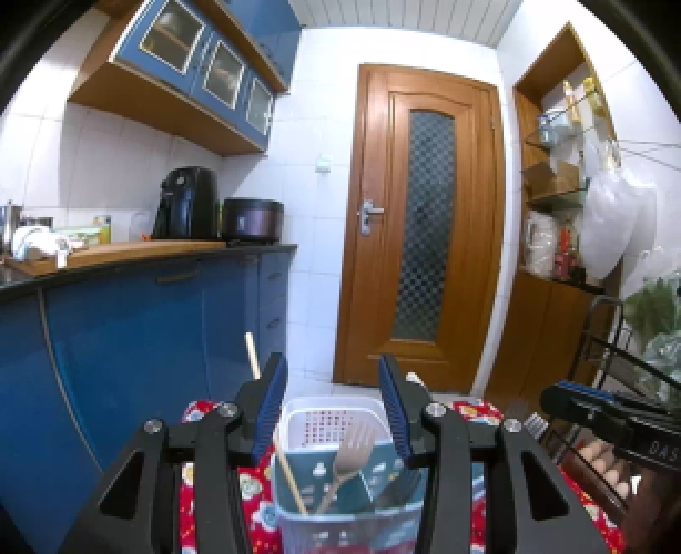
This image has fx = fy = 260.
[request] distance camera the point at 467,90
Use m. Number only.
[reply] 1.072
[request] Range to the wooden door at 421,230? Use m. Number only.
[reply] 1.293
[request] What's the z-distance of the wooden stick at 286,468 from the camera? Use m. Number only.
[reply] 0.153
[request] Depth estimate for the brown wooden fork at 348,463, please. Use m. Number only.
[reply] 0.167
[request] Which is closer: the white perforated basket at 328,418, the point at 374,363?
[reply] white perforated basket at 328,418
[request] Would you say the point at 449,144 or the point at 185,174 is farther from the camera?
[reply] point at 449,144
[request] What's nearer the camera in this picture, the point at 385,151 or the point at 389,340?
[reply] point at 385,151
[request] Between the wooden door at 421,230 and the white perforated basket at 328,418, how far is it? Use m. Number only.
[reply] 1.178
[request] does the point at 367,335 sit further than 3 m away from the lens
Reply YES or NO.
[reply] NO
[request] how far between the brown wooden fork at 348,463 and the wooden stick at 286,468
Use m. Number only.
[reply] 0.046
